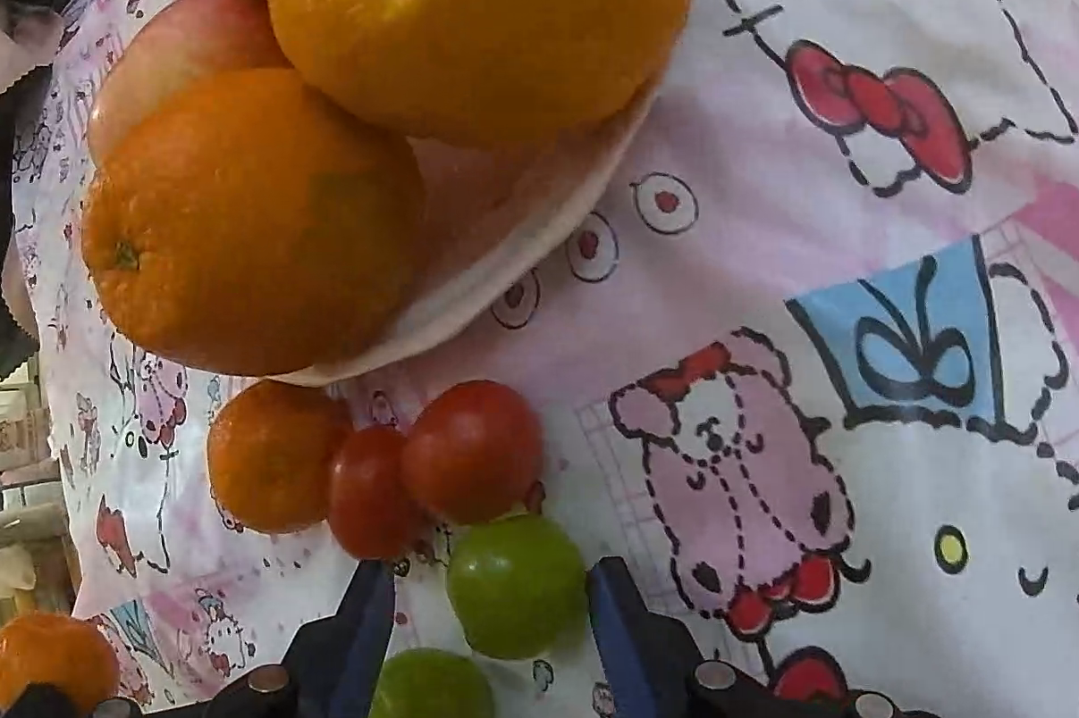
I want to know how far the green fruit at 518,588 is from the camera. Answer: Estimated at 4.4 inches.
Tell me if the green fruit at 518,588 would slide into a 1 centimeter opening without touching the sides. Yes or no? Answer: no
